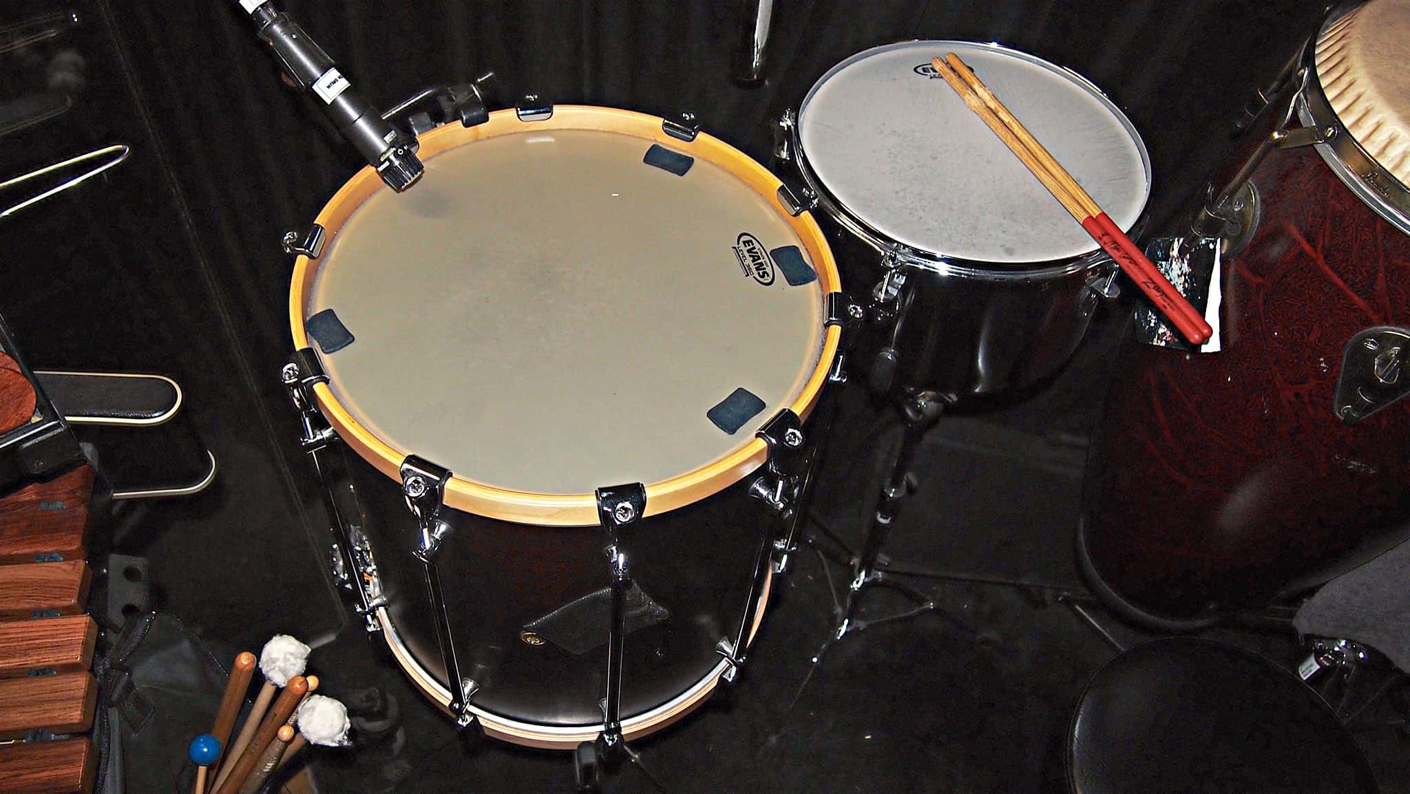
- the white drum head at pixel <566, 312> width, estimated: 46.8 centimetres
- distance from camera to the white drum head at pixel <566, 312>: 119.3 centimetres
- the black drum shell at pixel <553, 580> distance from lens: 113.6 centimetres
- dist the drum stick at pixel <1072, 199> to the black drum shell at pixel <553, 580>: 60.8 centimetres
